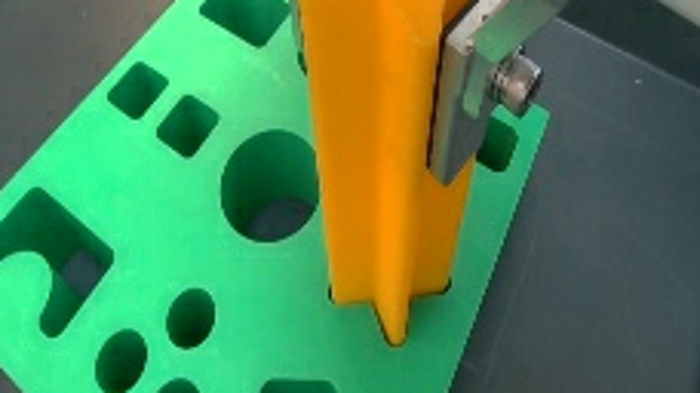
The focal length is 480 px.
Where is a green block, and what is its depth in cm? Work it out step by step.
Location: (130, 280)
Endpoints: (33, 160), (449, 385)
Apparent span = √((449 − 33)² + (385 − 160)²) = 473 px
Real span ≈ 23.2 cm
Distance = focal length × real span ÷ apparent span = 480 × 23.2 ÷ 473 = 23.5 cm
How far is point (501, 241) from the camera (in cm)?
23.8
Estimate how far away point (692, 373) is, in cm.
26.1
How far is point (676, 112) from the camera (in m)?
0.34
